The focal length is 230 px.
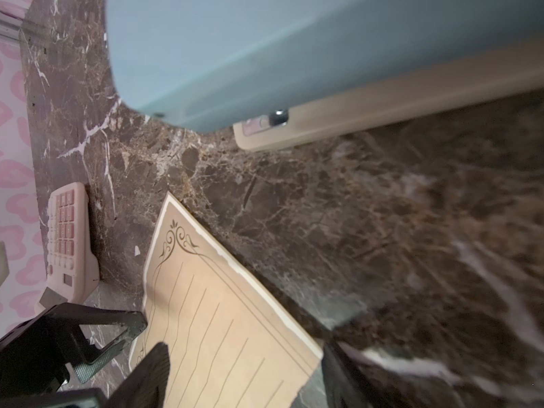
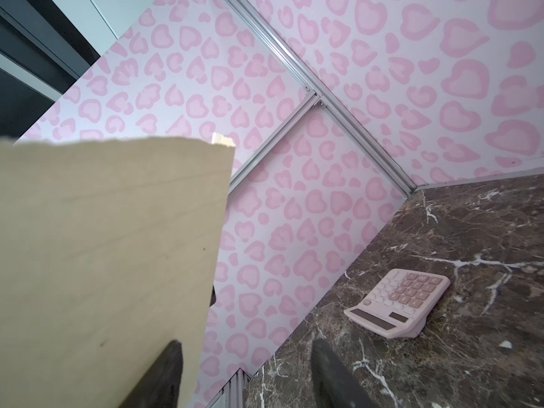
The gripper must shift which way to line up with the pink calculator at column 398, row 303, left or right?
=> Right
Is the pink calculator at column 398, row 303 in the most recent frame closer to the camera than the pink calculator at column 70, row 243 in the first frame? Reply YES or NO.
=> NO
